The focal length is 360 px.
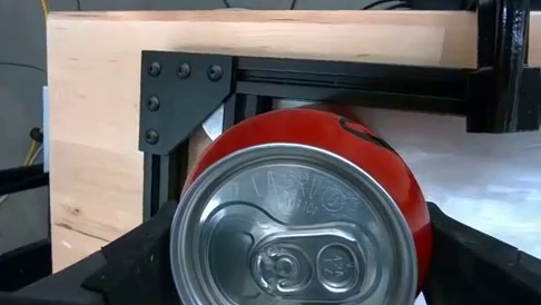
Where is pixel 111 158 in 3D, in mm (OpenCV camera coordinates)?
(-117, 5, 264)

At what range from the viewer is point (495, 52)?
0.138m

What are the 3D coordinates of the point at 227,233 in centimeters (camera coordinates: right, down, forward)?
(-1.0, 1.9, 8.4)

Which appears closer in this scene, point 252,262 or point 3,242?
point 252,262

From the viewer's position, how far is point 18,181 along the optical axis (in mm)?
1122

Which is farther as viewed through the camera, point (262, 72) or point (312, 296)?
point (262, 72)

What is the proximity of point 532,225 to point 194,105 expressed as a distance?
0.591ft

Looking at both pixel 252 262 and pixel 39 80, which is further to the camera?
pixel 39 80

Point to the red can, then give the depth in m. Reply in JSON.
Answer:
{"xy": [301, 247], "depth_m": 0.082}

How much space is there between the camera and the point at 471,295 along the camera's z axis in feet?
0.247

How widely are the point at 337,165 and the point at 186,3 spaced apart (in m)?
1.219

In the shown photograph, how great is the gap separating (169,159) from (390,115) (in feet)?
0.429

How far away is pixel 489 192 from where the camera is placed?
172 mm

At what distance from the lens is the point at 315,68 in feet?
0.586

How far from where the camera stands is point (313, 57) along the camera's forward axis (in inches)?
7.50

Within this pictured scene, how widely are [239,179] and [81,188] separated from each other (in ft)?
0.806

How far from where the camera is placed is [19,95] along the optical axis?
1530 millimetres

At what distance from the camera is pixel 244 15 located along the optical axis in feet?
0.669
